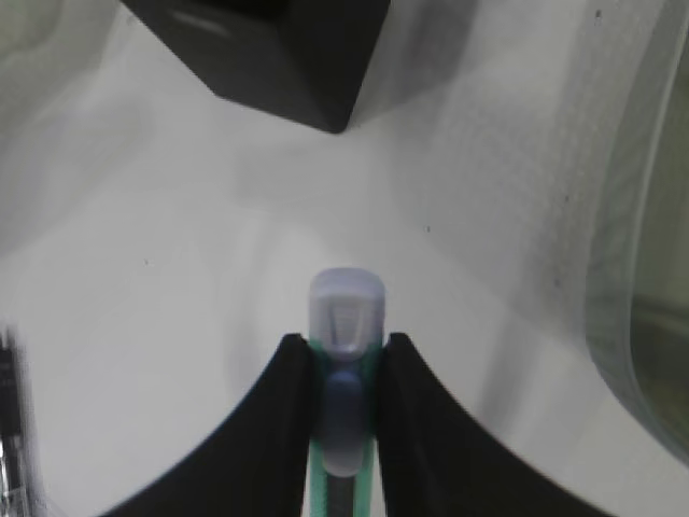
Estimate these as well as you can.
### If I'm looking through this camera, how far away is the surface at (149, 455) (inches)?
10 in

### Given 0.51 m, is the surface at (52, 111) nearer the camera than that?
yes

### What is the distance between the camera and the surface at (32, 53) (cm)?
30 cm

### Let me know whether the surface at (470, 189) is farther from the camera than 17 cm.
yes

